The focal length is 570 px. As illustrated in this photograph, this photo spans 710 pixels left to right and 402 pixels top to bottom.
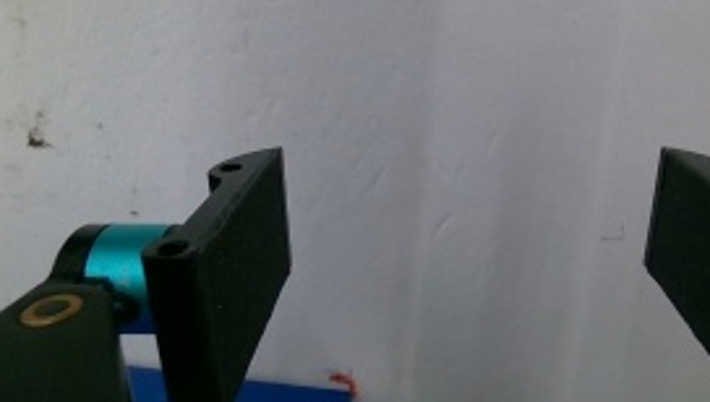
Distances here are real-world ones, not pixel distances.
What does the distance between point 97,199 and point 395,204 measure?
0.105 m

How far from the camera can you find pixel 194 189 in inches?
7.87

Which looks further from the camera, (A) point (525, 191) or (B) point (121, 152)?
(B) point (121, 152)

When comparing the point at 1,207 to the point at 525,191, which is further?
the point at 1,207

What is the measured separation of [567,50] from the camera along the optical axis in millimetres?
165

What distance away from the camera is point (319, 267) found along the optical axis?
19.4cm

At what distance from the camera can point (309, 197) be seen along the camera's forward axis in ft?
0.626

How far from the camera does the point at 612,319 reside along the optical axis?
0.175m

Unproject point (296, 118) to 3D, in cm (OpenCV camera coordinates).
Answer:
(-1.9, -2.7, 18.8)

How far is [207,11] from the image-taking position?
0.188 m

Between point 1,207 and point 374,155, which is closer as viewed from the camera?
point 374,155

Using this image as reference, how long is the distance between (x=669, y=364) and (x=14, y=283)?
0.230 meters

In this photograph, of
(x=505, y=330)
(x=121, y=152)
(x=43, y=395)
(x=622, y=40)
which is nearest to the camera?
(x=43, y=395)

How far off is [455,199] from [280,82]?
0.224 feet

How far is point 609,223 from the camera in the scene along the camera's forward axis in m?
0.171

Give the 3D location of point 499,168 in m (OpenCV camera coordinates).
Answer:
(0.046, -0.010, 0.175)

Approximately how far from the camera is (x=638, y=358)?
17.6cm

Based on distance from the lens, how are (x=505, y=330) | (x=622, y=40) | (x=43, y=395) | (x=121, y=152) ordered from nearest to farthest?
(x=43, y=395)
(x=622, y=40)
(x=505, y=330)
(x=121, y=152)

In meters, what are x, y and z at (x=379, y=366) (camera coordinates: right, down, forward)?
(0.009, 0.056, 0.195)

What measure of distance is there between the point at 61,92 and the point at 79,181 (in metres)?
0.031

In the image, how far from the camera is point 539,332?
18.1 cm

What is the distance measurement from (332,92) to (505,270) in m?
0.080

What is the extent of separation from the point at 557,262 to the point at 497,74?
6.3 centimetres
